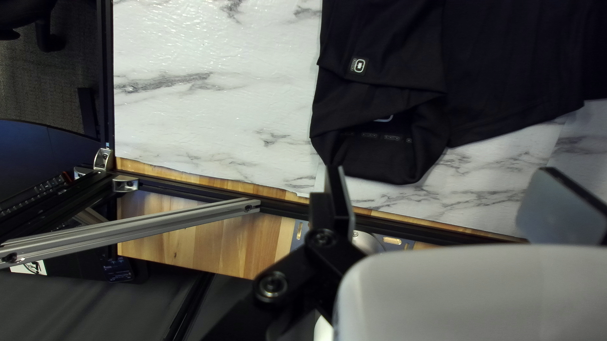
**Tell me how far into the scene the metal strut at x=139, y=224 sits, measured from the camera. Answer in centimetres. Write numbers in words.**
thirty-nine centimetres

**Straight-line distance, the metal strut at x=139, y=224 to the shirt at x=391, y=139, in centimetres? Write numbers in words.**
thirty-four centimetres

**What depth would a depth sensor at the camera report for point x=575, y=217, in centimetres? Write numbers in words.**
twelve centimetres

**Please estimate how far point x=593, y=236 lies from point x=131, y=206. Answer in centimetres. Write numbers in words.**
fifty-six centimetres

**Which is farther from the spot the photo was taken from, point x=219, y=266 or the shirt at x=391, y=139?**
point x=219, y=266

